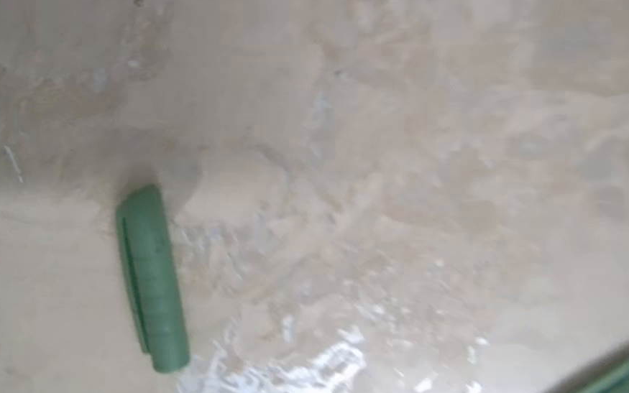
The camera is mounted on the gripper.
range the spot at pixel x=116, y=389 to the dark green cap near x=152, y=277: 1.9 in
lens-to-spot at pixel x=502, y=254 distance: 6.7 in
measured depth of the spot at pixel x=559, y=350: 6.9 in
depth reading for the spot at pixel x=116, y=389: 6.5 in
the spot at pixel x=559, y=350 to the spot at pixel x=160, y=36 dist: 6.7 in
distance camera to the dark green cap near x=152, y=277: 5.9 in
the spot at pixel x=160, y=36 distance to camera: 6.1 in
